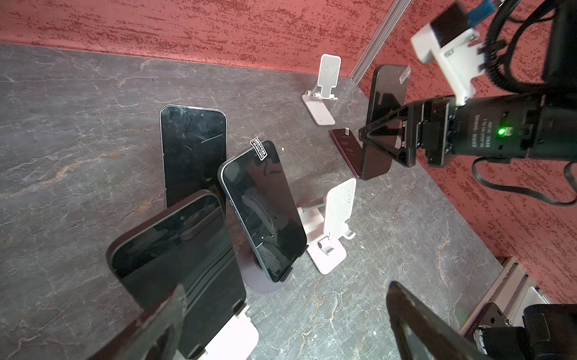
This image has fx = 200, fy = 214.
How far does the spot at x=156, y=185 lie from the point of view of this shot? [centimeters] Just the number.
31.2
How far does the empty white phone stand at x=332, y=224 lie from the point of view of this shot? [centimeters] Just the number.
29.6
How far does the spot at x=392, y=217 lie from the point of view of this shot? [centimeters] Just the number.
46.3
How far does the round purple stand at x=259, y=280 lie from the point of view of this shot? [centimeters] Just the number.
29.2
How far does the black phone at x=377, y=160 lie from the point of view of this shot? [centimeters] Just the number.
30.7
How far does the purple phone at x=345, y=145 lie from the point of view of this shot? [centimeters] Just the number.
52.5
